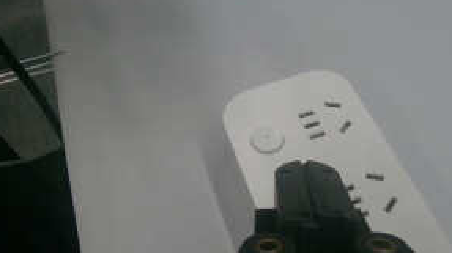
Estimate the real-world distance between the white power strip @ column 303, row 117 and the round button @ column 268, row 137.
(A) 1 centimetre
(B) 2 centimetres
B
